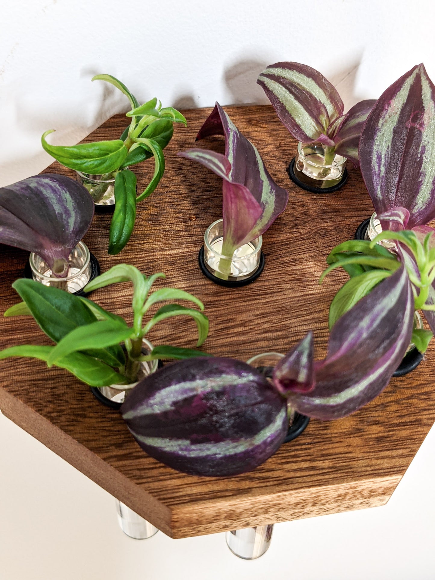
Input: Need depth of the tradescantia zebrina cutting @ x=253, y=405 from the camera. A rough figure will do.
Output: 27 centimeters
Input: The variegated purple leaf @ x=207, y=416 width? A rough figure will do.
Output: 3 centimeters
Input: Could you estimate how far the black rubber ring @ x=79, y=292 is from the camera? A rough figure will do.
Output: 34 centimeters
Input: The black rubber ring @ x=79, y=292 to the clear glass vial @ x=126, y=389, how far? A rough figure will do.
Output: 5 centimeters
